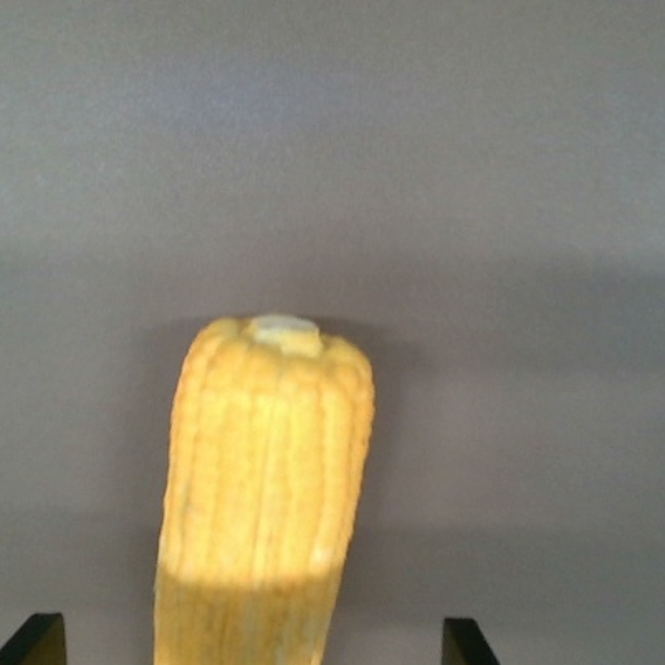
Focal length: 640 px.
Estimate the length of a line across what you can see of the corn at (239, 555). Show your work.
Physical size ≈ 4.7 cm
Edge pixels: (158, 548), (343, 566)
Size in the image = sqrt((343 - 158)^2 + (566 - 548)^2) = 186 px
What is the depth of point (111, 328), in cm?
18.6
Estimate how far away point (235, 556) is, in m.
0.152
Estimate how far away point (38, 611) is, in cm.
21.2
